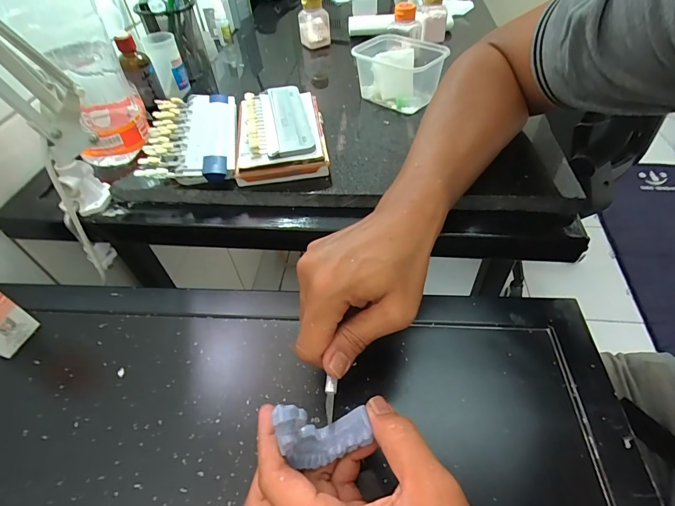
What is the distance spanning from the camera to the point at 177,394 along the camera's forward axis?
0.308m

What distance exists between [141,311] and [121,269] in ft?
0.917

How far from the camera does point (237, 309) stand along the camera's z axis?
359 millimetres

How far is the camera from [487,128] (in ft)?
1.117

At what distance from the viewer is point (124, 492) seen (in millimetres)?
263

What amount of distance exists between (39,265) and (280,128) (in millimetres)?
353

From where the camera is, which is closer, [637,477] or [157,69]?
[637,477]

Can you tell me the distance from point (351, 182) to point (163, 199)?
0.202 meters

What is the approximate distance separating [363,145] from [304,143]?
76 mm

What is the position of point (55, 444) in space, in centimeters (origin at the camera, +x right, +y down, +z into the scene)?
(-21.9, 14.9, 28.7)

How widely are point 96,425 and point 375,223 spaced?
274 mm

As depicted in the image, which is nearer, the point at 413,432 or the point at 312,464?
the point at 413,432

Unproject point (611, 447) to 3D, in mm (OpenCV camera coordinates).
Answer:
(198, 140, 264)

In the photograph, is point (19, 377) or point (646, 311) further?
point (646, 311)

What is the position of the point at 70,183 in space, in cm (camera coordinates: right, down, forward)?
(-26.6, -6.9, 36.8)

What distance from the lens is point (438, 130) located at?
13.04 inches

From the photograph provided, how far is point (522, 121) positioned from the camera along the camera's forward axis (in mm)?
371

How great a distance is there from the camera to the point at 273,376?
0.313 meters

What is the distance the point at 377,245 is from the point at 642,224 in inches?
62.75

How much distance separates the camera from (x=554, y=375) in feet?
0.999

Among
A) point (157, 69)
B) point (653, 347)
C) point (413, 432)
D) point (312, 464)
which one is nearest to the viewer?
point (413, 432)

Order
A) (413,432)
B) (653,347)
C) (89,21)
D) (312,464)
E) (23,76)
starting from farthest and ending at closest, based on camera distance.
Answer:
(653,347) > (89,21) > (23,76) > (312,464) > (413,432)

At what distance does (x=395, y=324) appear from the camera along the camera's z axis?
0.828ft
